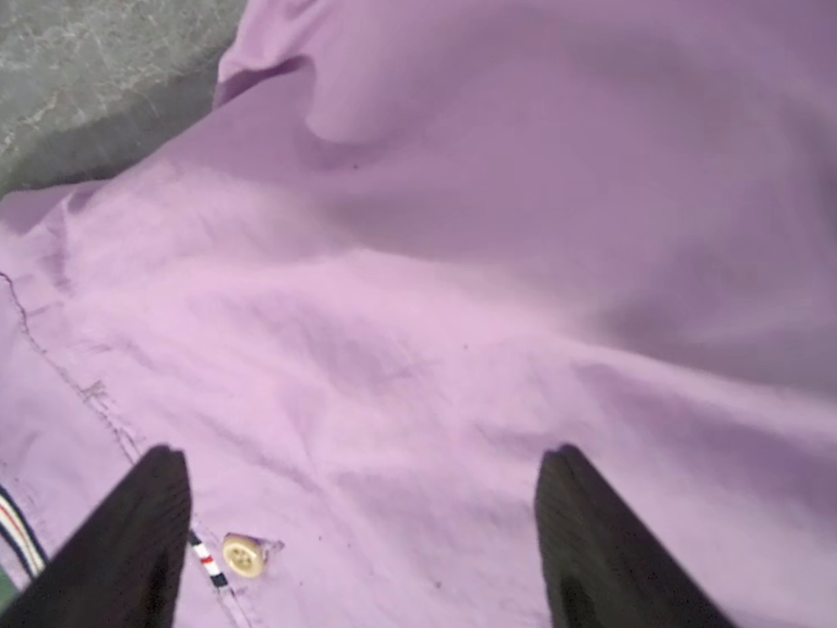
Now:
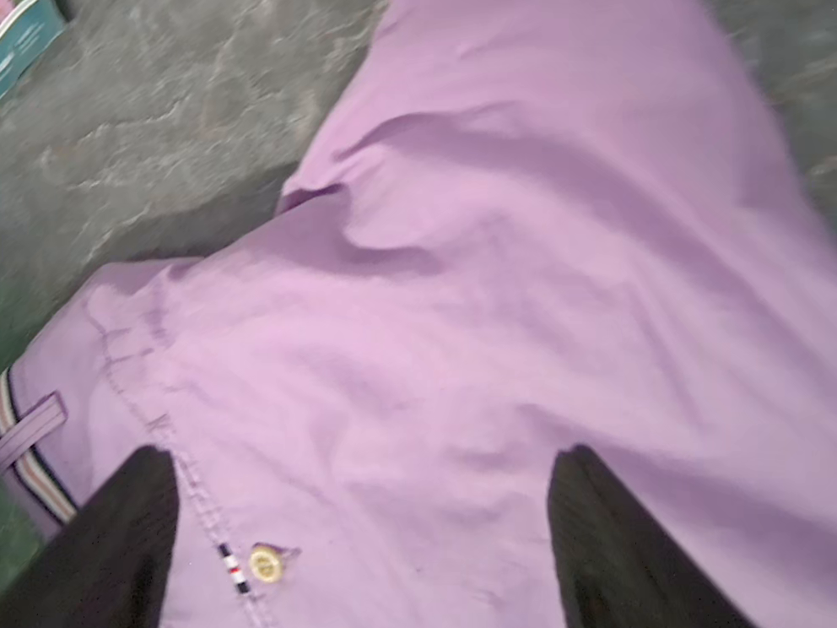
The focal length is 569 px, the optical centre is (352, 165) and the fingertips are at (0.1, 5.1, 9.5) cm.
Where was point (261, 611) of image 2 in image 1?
[243, 607]
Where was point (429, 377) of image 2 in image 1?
[444, 331]
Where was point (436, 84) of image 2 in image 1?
out of view
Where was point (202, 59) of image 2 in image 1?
out of view
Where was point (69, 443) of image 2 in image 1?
out of view
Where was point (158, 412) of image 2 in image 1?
[91, 377]
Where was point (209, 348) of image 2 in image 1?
[130, 301]
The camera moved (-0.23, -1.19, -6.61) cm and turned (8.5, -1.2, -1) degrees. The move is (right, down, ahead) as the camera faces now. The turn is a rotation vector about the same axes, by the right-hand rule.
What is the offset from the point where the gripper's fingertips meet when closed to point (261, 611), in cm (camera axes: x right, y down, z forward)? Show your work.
In image 1: (243, 607)
Lens distortion: small
Corrected for the turn = (243, 607) rotated by (-8.5, 1.2, 1) degrees = (231, 756)
Parallax in y = 756 − 611 = 145 px
Pixels from centre = 756 − 165 = 591 px
Depth = (focal length × move down − pixels from centre × move ahead) ÷ parallax = (569 × (-1.19) − 591 × (-6.61)) ÷ 145 = (-677.11 − (-3906.51)) ÷ 145 = 3229.4 ÷ 145 = 22.3 cm
Right of the camera ≈ -3.6 cm
Down from the camera ≈ 16.3 cm
Offset = (right, down, depth) − fingertips = (-3.6, 16.3, 22.3) − (0.1, 5.1, 9.5) = (-3.7, 11.2, 12.8) cm
Between the fingers? no
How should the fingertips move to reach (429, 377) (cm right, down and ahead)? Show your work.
In image 1: (444, 331)
Lens distortion: small, but non-square pixels can throw off triangulation
Depth by eye ≈ 18.5 cm
Right of the camera ≈ 2.5 cm
Down from the camera ≈ 6.4 cm
Offset = (right, down, depth) − fingertips = (2.5, 6.4, 18.5) − (0.1, 5.1, 9.5) = (2.4, 1.3, 9.0) cm
Between the fingers? no
